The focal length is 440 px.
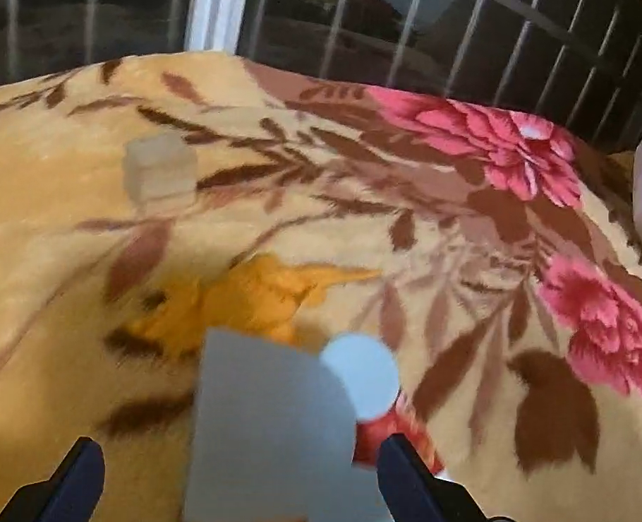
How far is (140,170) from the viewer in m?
0.222

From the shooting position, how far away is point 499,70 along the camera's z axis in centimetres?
66.6

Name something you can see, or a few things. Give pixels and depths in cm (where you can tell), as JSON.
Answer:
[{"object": "orange wrapper", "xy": [240, 306], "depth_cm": 17.0}, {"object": "red packet", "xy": [387, 427]}, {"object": "small translucent box", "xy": [163, 171], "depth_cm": 22.9}]

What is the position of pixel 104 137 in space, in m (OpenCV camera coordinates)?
(-0.153, -0.097, 0.282)

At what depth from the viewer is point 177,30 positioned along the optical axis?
1.621 ft

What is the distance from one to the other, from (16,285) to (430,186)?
330 mm

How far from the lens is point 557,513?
0.176m

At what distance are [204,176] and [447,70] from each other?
53.7 centimetres

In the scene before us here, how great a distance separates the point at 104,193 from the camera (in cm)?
23.7

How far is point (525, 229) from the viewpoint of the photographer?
391mm

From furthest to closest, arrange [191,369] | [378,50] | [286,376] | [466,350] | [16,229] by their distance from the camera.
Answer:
[378,50] > [466,350] > [16,229] > [191,369] > [286,376]

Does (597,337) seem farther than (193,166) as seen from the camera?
Yes

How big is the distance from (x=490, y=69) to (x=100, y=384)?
75.0cm

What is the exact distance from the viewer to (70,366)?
144 mm

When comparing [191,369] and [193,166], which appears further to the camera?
[193,166]

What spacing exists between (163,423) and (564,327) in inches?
11.37

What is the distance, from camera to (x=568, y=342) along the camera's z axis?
11.11 inches

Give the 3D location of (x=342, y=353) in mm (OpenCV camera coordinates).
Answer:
(8, 32, 149)
